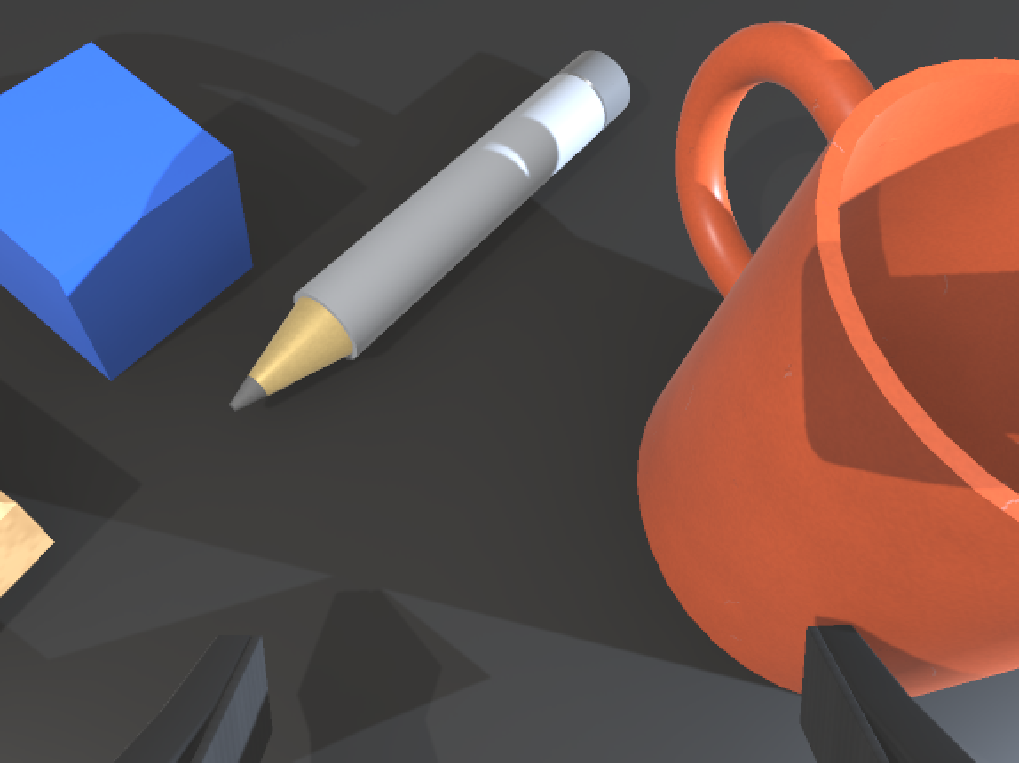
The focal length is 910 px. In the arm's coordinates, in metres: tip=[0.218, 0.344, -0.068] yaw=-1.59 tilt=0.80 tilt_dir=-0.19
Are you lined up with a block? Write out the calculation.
Block: pixel (98, 206)
Spot straight below the gripper: (507, 704)
Offset right in the picture ~ -0.073 m
Offset up in the picture ~ 0.073 m
Picture right, in the arm's axes = (cos(yaw), sin(yaw)) = (cos(-1.59), sin(-1.59)) = (-0.019, -1.000)
Picture up, in the arm's axes = (-sin(yaw), cos(yaw)) = (1.000, -0.019)
Move = offset right * picture right + offset up * picture up = -0.073 * (-0.019, -1.000) + 0.073 * (1.000, -0.019) = (0.074, 0.072) m
New position = tip + move = (0.218, 0.344) + (0.074, 0.072) = (0.292, 0.416) m
Length of the move = sqrt(0.074**2 + 0.072**2) = 0.103 m
Lined up (within 0.02 m)? 0.103 >= 0.02, so no
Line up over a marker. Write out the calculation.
Marker: pixel (439, 226)
Spot straight below the gripper: (507, 704)
Offset right in the picture ~ -0.016 m
Offset up in the picture ~ 0.090 m
Picture right, in the arm's axes = (cos(yaw), sin(yaw)) = (cos(-1.59), sin(-1.59)) = (-0.019, -1.000)
Picture up, in the arm's axes = (-sin(yaw), cos(yaw)) = (1.000, -0.019)
Move = offset right * picture right + offset up * picture up = -0.016 * (-0.019, -1.000) + 0.090 * (1.000, -0.019) = (0.090, 0.014) m
New position = tip + move = (0.218, 0.344) + (0.090, 0.014) = (0.308, 0.358) m
Length of the move = sqrt(0.090**2 + 0.014**2) = 0.091 m
Lined up before the move (within 0.02 m)? 0.091 >= 0.02, so no
